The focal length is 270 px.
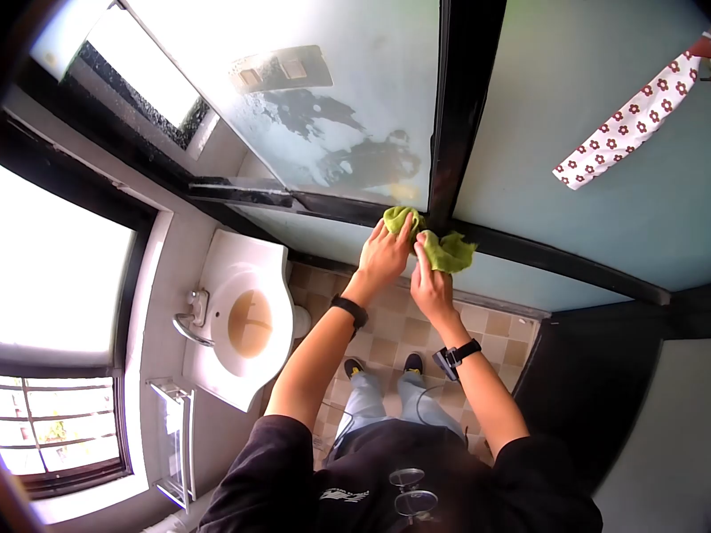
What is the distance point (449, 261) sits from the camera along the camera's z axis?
0.468 m

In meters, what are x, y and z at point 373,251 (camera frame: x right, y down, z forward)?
(0.035, -0.028, 0.522)

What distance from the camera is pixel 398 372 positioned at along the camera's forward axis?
138.1cm

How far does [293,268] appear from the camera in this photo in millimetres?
1641

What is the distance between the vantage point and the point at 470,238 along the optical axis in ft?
1.754

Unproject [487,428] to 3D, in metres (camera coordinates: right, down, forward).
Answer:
(0.210, 0.264, 0.349)

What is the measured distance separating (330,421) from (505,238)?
1413mm

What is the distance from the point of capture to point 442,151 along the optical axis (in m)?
0.322

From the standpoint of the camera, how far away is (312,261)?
5.101 ft

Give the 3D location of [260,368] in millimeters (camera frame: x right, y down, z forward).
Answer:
(-355, 368, 907)

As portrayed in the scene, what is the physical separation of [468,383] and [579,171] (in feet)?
1.253

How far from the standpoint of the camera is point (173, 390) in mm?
764

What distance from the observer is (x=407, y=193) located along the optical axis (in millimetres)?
503

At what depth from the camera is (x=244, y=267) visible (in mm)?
938
